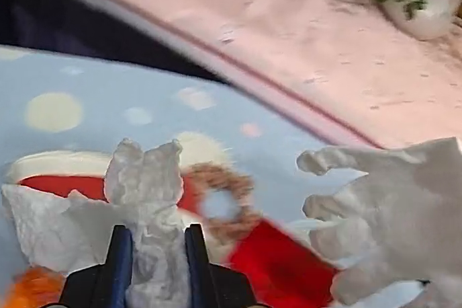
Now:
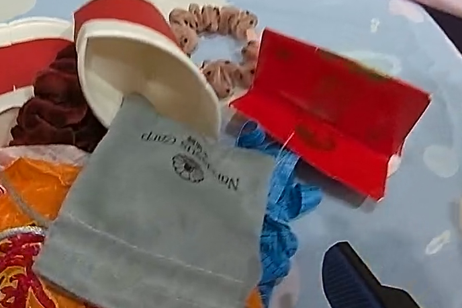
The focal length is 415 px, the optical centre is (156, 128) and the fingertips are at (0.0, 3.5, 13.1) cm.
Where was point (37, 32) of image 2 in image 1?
[91, 169]
